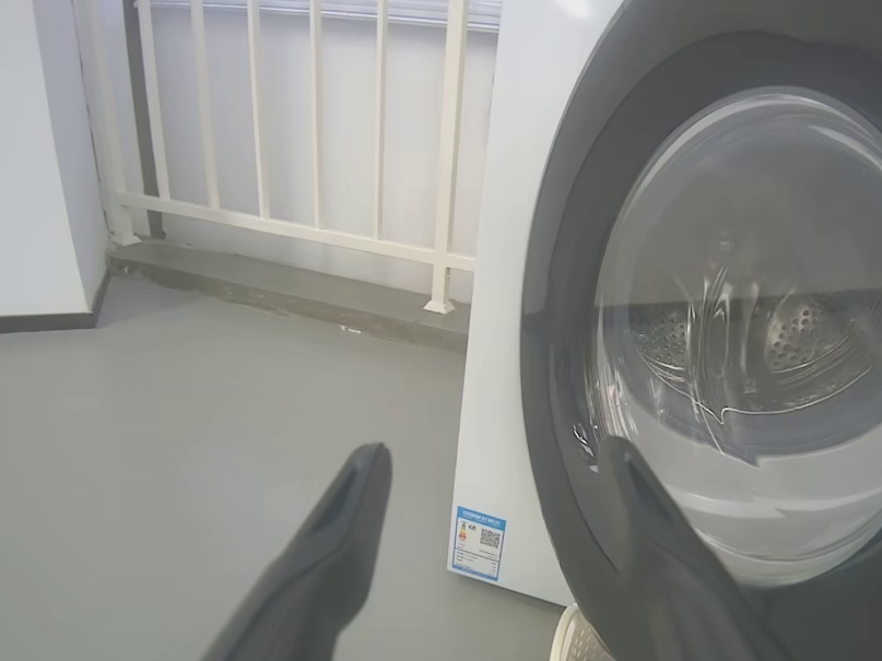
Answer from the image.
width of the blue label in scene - 72 millimetres
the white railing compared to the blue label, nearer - the blue label
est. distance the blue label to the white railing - 1317 millimetres
